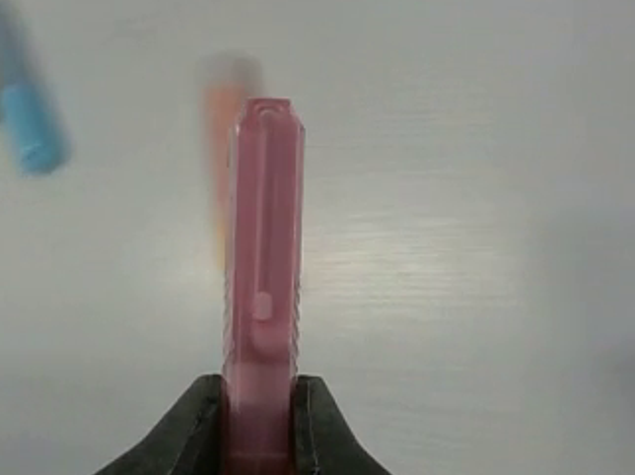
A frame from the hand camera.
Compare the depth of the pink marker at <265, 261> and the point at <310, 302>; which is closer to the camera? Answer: pink marker at <265, 261>
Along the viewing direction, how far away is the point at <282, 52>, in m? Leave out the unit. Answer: 0.362
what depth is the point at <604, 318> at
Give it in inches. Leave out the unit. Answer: 12.0
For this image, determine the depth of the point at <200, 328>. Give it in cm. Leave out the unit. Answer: 37.0
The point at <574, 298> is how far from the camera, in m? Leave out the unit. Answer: 0.309
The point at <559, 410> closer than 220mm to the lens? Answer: no
